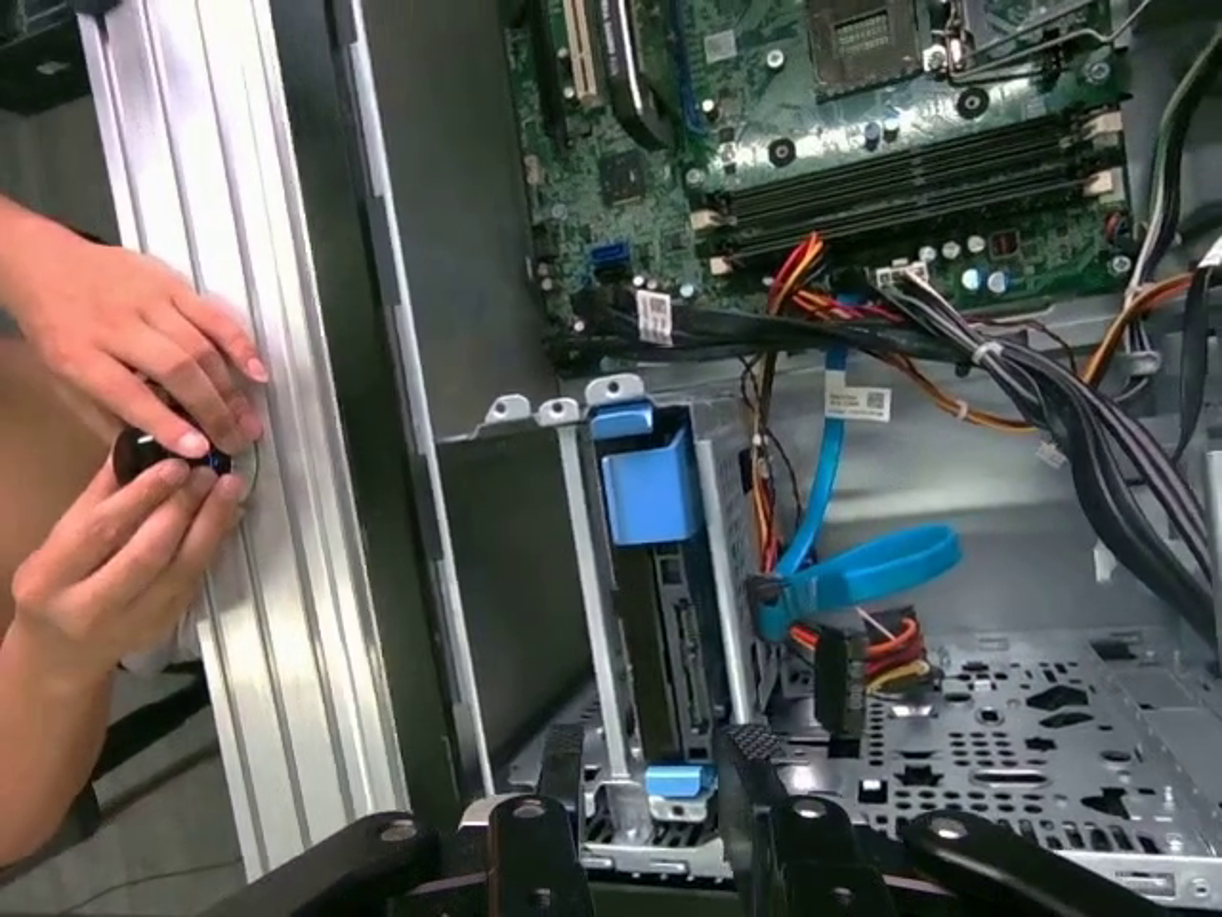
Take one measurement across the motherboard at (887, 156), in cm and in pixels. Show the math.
Actual span: about 24.3 cm
Edges: (523, 160), (1123, 154)
Apparent span = sqrt((1123 - 523)^2 + (160 - 154)^2) = 600 px
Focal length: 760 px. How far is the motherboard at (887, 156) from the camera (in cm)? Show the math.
Depth = focal length * actual span / apparent span = 760 * 24.3 / 600 = 30.8 cm
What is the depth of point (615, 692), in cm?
22.7
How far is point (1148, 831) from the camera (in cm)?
19.6
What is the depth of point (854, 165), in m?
0.310
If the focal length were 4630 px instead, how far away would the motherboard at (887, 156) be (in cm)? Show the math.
Depth = focal length * actual span / apparent span = 4630 * 24.3 / 600 = 187.5 cm
